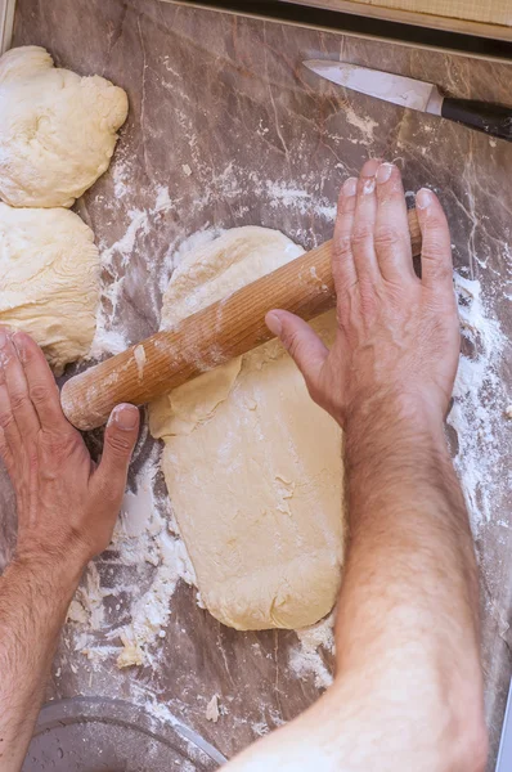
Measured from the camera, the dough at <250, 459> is 0.86 m away.
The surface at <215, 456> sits 0.88 m from the camera.
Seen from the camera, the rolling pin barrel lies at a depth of 0.82 m.
